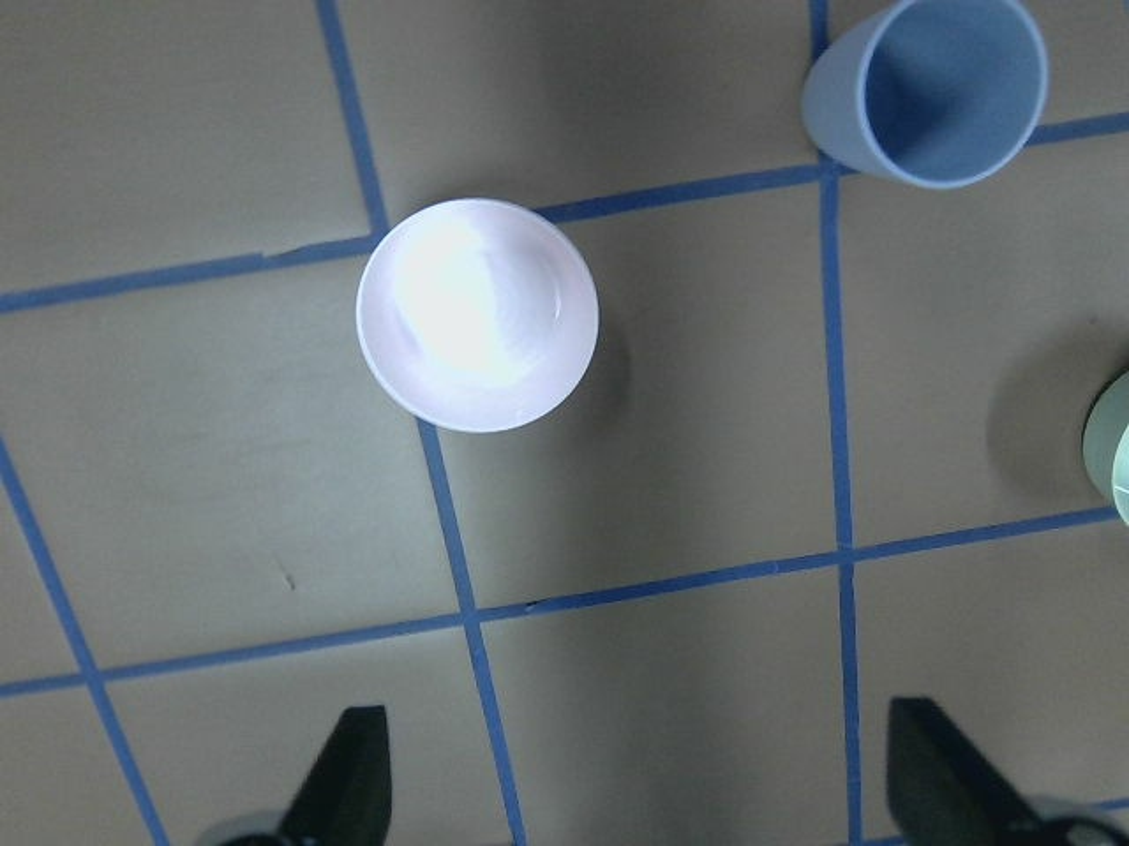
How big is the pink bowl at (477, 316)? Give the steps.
True size ≈ 12.2 cm
Opposite edges: (357, 316), (598, 316)
Size in the image = 598 - 357 = 241 px
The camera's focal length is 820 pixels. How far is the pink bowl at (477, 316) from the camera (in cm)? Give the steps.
Distance from the camera = focal length · true size / size in the image = 820 · 12.2 / 241 = 41.5 cm
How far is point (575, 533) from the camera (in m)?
0.503
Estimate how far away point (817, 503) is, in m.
0.505
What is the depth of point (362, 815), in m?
0.128
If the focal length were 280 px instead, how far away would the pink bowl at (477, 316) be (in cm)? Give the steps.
Distance from the camera = focal length · true size / size in the image = 280 · 12.2 / 241 = 14.2 cm
